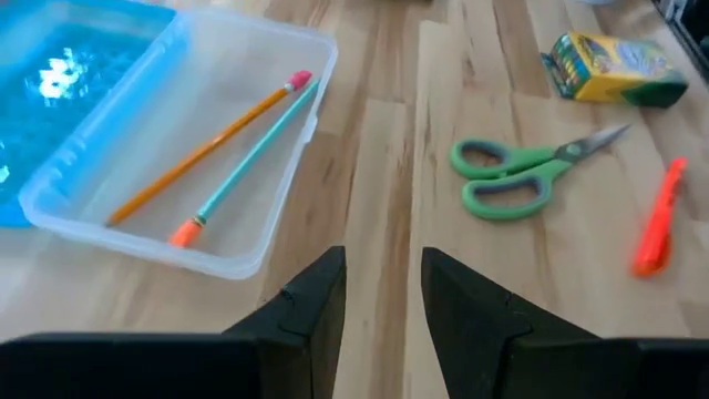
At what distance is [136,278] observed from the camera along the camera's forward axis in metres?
0.21

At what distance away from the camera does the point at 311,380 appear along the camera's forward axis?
58 mm

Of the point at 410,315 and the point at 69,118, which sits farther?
the point at 69,118

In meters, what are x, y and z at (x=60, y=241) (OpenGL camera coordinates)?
(-0.184, -0.024, -0.220)

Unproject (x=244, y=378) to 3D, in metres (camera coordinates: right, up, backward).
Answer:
(-0.011, -0.017, -0.035)

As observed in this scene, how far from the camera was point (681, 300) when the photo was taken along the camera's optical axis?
0.796 ft

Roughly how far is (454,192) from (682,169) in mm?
212

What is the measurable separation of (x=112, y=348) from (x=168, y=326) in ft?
0.64

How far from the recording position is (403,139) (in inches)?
11.63

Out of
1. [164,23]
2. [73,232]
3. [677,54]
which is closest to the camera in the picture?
[73,232]

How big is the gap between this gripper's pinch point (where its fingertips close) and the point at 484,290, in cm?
3.8

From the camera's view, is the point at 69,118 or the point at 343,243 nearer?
the point at 343,243

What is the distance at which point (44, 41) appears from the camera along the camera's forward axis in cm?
29.9

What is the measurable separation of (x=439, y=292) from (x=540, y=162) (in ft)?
0.80

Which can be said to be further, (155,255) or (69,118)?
(69,118)

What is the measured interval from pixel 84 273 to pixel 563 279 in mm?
304

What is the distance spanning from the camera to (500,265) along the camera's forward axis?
243 mm

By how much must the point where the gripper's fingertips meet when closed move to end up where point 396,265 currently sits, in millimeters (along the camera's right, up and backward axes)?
(16, -22, -126)

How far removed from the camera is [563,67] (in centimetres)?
35.7

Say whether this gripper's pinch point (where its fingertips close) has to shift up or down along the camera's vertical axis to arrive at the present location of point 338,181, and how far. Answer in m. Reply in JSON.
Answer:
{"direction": "up", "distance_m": 0.035}

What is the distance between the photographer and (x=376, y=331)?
0.21 m

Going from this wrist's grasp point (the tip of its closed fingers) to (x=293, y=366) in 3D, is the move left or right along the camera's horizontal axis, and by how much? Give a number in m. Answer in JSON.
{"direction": "left", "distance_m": 0.018}

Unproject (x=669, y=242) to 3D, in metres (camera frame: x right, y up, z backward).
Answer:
(0.230, -0.029, -0.260)

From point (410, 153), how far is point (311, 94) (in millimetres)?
100

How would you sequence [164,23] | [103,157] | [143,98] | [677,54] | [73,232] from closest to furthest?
[73,232], [103,157], [143,98], [164,23], [677,54]

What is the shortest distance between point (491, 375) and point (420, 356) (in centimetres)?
15.4

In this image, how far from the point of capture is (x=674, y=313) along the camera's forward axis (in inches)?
9.33
